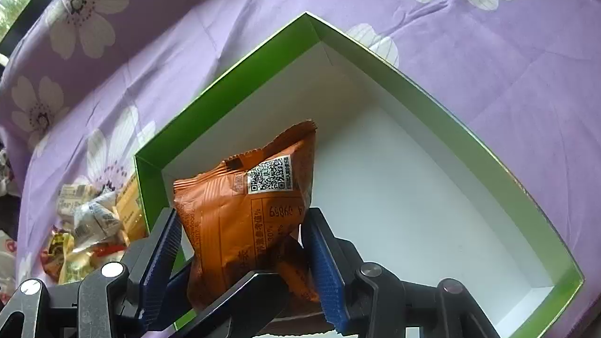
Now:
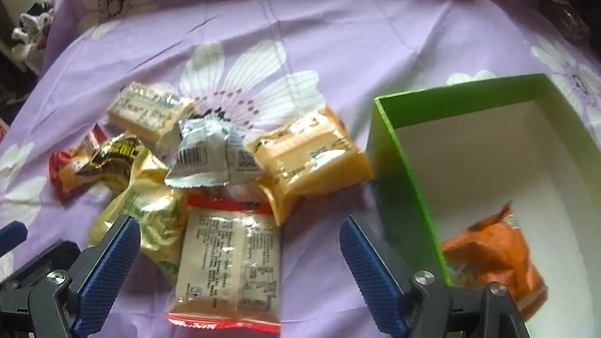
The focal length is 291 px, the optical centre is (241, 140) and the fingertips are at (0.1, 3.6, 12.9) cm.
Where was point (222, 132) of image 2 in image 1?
[89, 209]
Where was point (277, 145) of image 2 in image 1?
[122, 201]
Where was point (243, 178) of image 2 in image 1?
[113, 230]
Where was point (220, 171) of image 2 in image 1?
[98, 232]
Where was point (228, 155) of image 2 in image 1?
[98, 221]
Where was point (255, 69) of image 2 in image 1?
[122, 139]
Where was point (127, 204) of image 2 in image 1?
[68, 270]
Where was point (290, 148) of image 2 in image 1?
[127, 200]
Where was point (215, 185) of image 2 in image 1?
[101, 240]
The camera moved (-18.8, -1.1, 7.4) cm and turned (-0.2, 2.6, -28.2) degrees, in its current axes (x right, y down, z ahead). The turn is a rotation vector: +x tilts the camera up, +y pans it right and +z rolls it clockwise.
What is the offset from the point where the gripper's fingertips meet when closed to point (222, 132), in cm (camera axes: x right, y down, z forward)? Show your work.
In image 1: (89, 209)
Lens distortion: too large to triangulate
Depth ≈ 21.0 cm
Right of the camera = (x − centre x) × depth ÷ focal length = (222 − 241) × 21.0 ÷ 291 = -1.4 cm
Down from the camera = (y − centre y) × depth ÷ focal length = (132 − 140) × 21.0 ÷ 291 = -0.6 cm
From the fingertips = (right, down, depth) − fingertips = (-1.4, -0.6, 21.0) − (0.1, 3.6, 12.9) = (-1.5, -4.2, 8.1) cm
Between the fingers? no
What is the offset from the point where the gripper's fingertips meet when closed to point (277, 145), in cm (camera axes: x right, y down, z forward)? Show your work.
In image 1: (122, 201)
Lens distortion: too large to triangulate
Depth ≈ 21.8 cm
Right of the camera = (x − centre x) × depth ÷ focal length = (277 − 241) × 21.8 ÷ 291 = 2.7 cm
Down from the camera = (y − centre y) × depth ÷ focal length = (145 − 140) × 21.8 ÷ 291 = 0.4 cm
From the fingertips = (right, down, depth) − fingertips = (2.7, 0.4, 21.8) − (0.1, 3.6, 12.9) = (2.6, -3.2, 8.9) cm
Between the fingers? no
